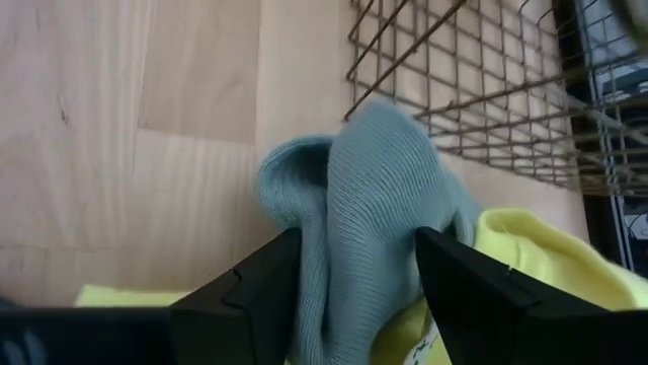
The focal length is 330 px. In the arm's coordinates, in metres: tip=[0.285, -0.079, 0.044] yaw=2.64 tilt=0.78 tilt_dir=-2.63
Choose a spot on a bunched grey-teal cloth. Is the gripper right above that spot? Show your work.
Bunched grey-teal cloth: pixel (375, 193)
Going straight down, the gripper lands at: (356, 240)
Error right in the image ≈ -0.006 m, after correcting for the viewing angle (in raw pixels, the point is right of the landing spot)
Error up in the image ≈ 0.011 m
Image right, in the arm's axes = (cos(yaw), sin(yaw)) = (cos(2.64), sin(2.64)) = (-0.877, 0.481)
Image up, in the arm's axes = (-sin(yaw), cos(yaw)) = (-0.481, -0.877)
Move = error right * image right + error up * image up = -0.006 * (-0.877, 0.481) + 0.011 * (-0.481, -0.877) = (0.000, -0.013) m
Goal = tip + move = (0.285, -0.079) + (0.000, -0.013) = (0.285, -0.092) m
Length of the move = sqrt(0.000^2 + (-0.013)^2) = 0.013 m
Lined up (within 0.02 m)? 0.013 < 0.02, so yes
